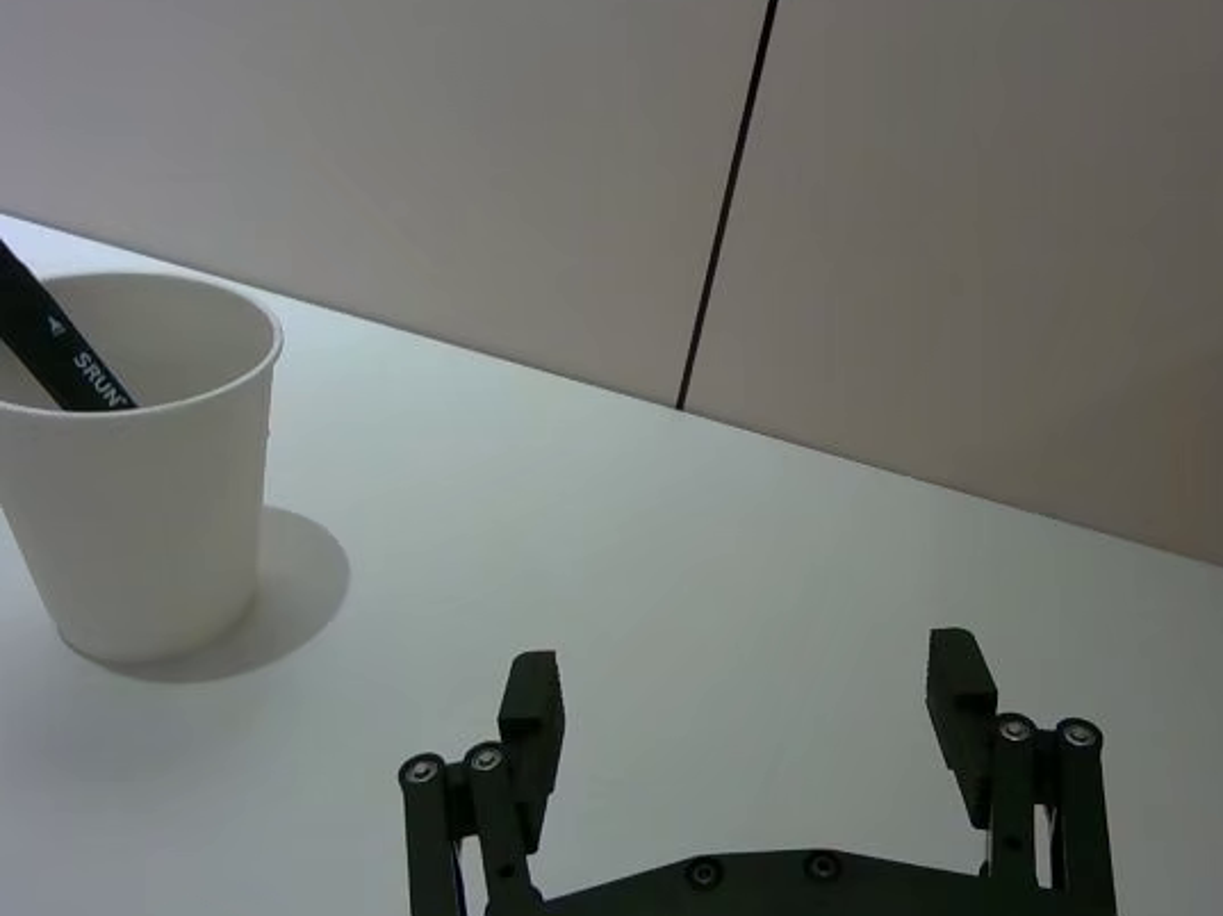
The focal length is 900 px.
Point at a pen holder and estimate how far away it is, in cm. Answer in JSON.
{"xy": [137, 475], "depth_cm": 25.3}
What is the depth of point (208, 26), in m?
0.456
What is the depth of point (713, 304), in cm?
48.0
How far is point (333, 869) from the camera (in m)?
0.273
